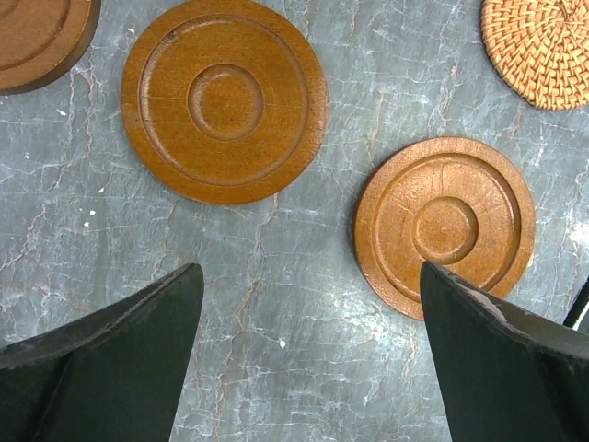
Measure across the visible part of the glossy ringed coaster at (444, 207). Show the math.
True size ≈ 10.9 cm
Opposite edges: (355, 249), (531, 199)
Size in the image = √((531 − 355)² + (249 − 199)²) = 183 px
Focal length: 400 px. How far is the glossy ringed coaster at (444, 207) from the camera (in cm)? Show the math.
Distance = focal length × true size ÷ size in the image = 400 × 10.9 ÷ 183 = 23.8 cm
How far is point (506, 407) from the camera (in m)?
0.084
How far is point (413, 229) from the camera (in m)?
0.235
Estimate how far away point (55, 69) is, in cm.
20.4
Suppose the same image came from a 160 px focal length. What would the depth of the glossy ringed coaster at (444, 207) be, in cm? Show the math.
Distance = focal length × true size ÷ size in the image = 160 × 10.9 ÷ 183 = 9.5 cm
